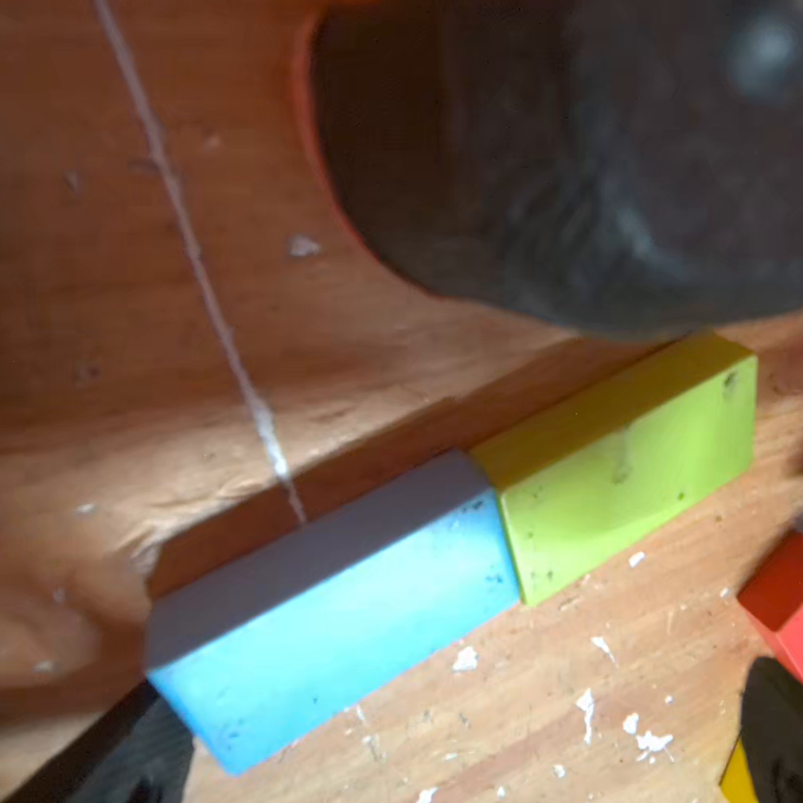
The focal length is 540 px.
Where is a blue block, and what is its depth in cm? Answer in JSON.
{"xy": [296, 629], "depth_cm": 8.5}
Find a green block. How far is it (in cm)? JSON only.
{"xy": [614, 461], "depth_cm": 10.3}
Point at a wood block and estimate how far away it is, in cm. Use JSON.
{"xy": [795, 600], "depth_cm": 16.1}
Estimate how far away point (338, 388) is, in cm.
8.7
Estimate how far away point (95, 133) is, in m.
0.062
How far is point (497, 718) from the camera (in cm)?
13.8
